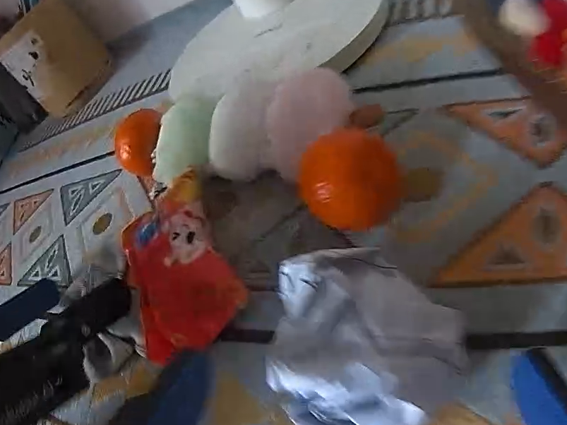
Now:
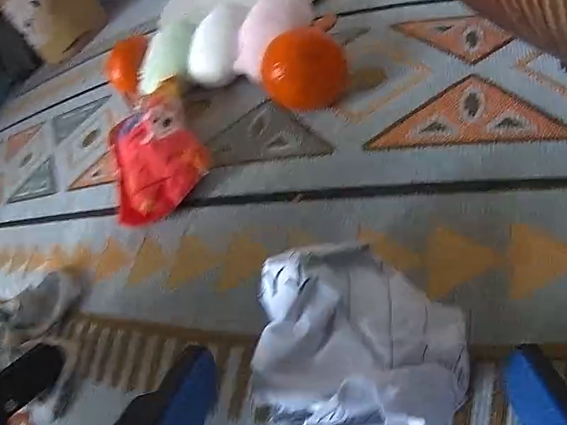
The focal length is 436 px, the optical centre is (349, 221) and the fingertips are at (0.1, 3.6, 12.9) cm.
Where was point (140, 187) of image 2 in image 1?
[166, 315]
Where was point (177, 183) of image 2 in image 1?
[209, 319]
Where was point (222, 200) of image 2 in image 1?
[262, 336]
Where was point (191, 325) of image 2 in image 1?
out of view
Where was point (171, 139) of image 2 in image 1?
[198, 265]
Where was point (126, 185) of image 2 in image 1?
[149, 308]
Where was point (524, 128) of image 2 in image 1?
out of view
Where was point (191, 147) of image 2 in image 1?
[221, 276]
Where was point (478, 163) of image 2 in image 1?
[558, 307]
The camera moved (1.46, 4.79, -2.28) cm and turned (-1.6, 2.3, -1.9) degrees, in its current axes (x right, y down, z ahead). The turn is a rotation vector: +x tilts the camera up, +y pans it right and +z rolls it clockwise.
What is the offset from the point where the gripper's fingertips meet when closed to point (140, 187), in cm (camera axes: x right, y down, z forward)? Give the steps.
In image 1: (166, 315)
Lens distortion: too large to triangulate
Depth by eye ≈ 18.9 cm
Right of the camera ≈ -9.9 cm
Down from the camera ≈ -1.6 cm
From the fingertips = (right, down, depth) − fingertips = (-9.9, -1.6, 18.9) − (0.1, 3.6, 12.9) = (-10.0, -5.2, 6.0) cm
Between the fingers? no
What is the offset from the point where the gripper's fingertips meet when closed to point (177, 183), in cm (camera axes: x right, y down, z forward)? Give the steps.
In image 1: (209, 319)
Lens distortion: small
With the camera's turn undone = (209, 319) rotated by (1.6, -2.3, 1.9) degrees = (187, 303)
Parallax in y = 303 − 183 = 120 px
Pixels from centre = 303 − 221 = 82 px
Depth = (focal length × move down − pixels from centre × move ahead) ÷ parallax = (436 × 4.79 − 82 × (-2.28)) ÷ 120 = (2088.44 − (-186.96)) ÷ 120 = 2275.4 ÷ 120 = 19.0 cm
Right of the camera ≈ -7.9 cm
Down from the camera ≈ -1.7 cm
From the fingertips = (right, down, depth) − fingertips = (-7.9, -1.7, 19.0) − (0.1, 3.6, 12.9) = (-8.0, -5.3, 6.1) cm
Between the fingers? no
